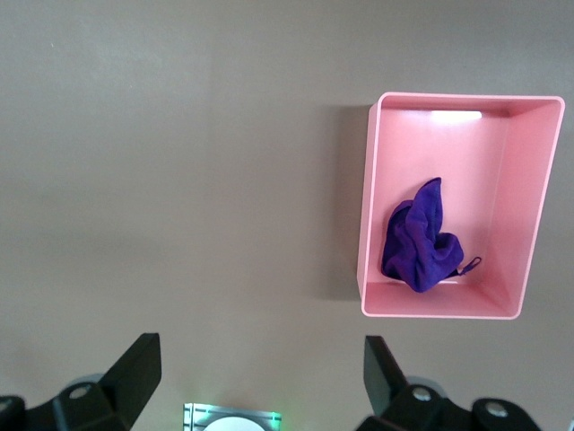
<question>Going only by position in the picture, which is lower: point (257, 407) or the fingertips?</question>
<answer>In the picture, point (257, 407) appears lower than the fingertips.</answer>
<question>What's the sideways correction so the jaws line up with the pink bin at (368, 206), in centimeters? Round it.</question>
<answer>Around 13 centimeters to the right.</answer>
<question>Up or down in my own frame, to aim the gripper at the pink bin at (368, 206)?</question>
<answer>Go up.</answer>
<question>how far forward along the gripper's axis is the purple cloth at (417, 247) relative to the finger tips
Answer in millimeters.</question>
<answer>363 millimeters in the pointing direction.</answer>
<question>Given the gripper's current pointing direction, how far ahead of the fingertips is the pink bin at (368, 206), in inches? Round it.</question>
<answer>Estimated 14 inches.</answer>
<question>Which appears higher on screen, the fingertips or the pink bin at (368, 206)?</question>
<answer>The pink bin at (368, 206) is higher in the picture.</answer>
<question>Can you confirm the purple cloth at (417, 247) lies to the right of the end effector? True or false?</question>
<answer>true</answer>
